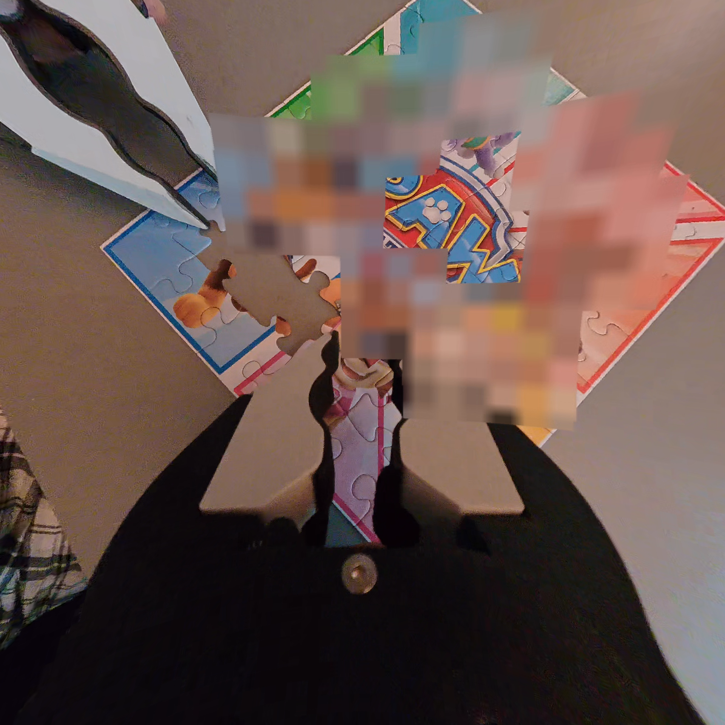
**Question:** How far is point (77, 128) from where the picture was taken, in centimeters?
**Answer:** The camera is 12.1 cm from point (77, 128).

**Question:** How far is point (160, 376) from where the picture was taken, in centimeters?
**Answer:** The camera is 15.3 cm from point (160, 376).

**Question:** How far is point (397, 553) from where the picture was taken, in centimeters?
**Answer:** The camera is 5.2 cm from point (397, 553).

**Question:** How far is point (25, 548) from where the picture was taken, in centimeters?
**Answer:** The camera is 24.1 cm from point (25, 548).

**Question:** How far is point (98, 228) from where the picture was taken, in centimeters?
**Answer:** The camera is 16.4 cm from point (98, 228).

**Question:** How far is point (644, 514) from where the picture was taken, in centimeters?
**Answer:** The camera is 14.5 cm from point (644, 514).

